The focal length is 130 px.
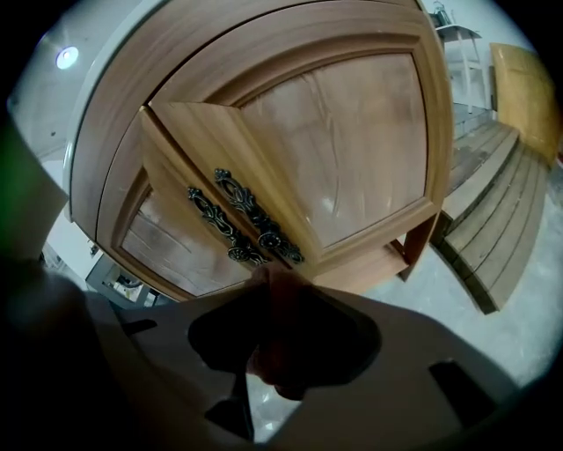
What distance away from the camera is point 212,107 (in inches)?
2.59

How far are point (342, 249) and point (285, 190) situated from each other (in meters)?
0.12

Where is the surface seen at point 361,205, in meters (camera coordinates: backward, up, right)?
(-0.131, 0.018, 0.082)

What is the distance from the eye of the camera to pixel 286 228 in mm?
134

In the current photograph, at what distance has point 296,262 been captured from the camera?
0.557 ft

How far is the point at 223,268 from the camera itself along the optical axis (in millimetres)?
172

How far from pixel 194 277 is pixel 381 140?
0.29 m

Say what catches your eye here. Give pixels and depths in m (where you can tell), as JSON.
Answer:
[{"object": "dark ornate handles", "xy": [252, 214], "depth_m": 0.117}, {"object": "bunched brownish cloth", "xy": [274, 339]}]

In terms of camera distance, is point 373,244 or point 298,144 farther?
point 373,244

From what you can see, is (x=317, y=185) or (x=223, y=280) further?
(x=223, y=280)

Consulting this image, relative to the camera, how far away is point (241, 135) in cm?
8.1

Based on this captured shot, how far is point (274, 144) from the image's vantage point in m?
0.09

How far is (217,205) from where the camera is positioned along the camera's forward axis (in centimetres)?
10.8

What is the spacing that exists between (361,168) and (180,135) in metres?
0.15

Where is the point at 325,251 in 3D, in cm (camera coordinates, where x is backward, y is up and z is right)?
(-16.8, -3.9, 5.4)

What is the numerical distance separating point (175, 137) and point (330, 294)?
157 millimetres

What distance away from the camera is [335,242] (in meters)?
0.16

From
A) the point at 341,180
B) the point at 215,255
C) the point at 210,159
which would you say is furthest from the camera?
the point at 215,255
